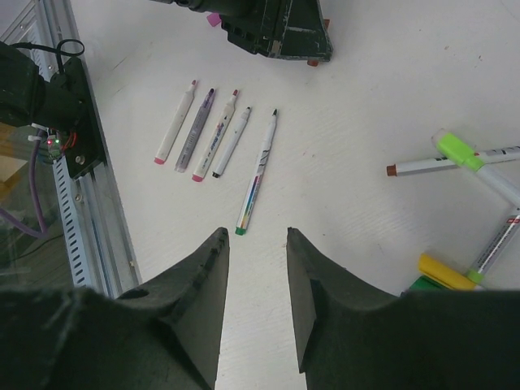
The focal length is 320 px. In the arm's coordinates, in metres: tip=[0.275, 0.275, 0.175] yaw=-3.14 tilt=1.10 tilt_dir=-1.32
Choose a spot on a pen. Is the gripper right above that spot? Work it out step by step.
Pen: pixel (252, 194)
Going straight down, the gripper lands at: (334, 242)
Gap right in the image ≈ -0.081 m
Gap up in the image ≈ 0.049 m
Image right, in the arm's axes = (cos(yaw), sin(yaw)) = (cos(-3.14), sin(-3.14)) = (-1.000, -0.002)
Image up, in the arm's axes = (-sin(yaw), cos(yaw)) = (0.002, -1.000)
Move = gap right × image right + gap up × image up = -0.081 × (-1.000, -0.002) + 0.049 × (0.002, -1.000) = (0.081, -0.049) m
New position = tip + move = (0.275, 0.275) + (0.081, -0.049) = (0.356, 0.226) m
Length of the move = √(0.081² + (-0.049)²) = 0.095 m
Lined up (within 0.02 m)? 0.095 ≥ 0.02, so no
